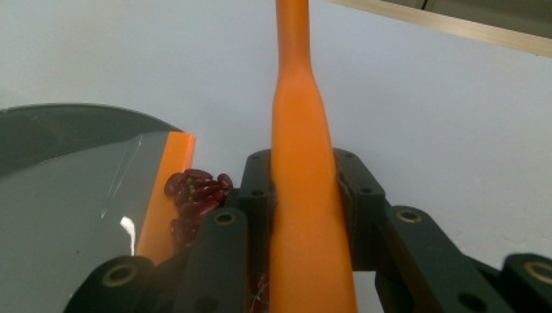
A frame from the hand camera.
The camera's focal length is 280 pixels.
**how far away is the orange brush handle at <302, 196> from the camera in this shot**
8.4 centimetres

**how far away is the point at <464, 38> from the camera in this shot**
29.3 centimetres

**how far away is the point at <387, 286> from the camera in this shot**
6.8 centimetres

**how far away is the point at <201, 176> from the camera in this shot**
16.2 centimetres

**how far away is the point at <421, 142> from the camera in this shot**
19.4 centimetres

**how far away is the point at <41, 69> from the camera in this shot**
23.6 centimetres

